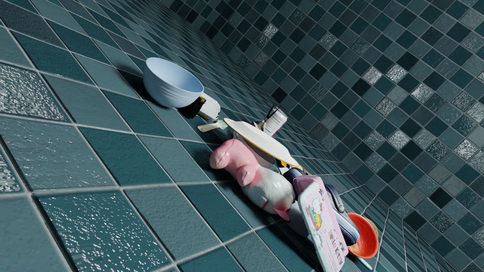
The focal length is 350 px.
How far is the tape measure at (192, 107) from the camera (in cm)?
91.0
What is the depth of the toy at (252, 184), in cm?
75.1
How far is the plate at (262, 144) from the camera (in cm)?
90.3
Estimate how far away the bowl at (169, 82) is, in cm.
84.1
